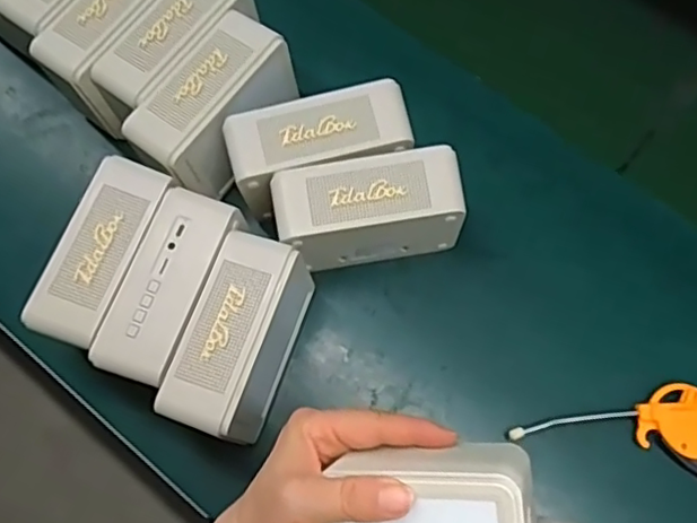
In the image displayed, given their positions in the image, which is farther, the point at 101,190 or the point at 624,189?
the point at 624,189

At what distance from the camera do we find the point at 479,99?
61.7 centimetres

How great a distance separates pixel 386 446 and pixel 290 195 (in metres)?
0.207

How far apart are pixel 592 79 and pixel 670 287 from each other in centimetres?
19.9

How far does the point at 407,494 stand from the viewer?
0.313 meters

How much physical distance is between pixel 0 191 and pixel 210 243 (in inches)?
10.53

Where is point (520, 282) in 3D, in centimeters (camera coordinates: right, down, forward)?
(14.7, 1.8, 57.5)

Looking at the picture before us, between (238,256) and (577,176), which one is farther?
(577,176)

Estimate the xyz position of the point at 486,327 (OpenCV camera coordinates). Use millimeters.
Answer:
(115, 55, 563)

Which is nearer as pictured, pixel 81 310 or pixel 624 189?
pixel 81 310

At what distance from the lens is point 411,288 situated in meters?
0.578

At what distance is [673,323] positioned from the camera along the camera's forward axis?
21.77 inches

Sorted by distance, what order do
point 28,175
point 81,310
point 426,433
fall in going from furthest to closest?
point 28,175
point 81,310
point 426,433

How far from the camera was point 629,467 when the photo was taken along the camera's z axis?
20.44 inches

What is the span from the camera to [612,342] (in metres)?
0.548

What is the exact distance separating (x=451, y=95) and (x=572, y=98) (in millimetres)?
111

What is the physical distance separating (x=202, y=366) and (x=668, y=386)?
0.356 m

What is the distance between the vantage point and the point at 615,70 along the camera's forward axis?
607 millimetres

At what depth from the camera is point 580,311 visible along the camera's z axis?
0.562 m

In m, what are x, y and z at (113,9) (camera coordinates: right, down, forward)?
(-0.187, -0.200, 0.546)

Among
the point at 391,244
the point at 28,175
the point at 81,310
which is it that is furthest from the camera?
the point at 28,175

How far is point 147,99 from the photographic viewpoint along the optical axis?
0.521 metres

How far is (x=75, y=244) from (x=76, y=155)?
181mm
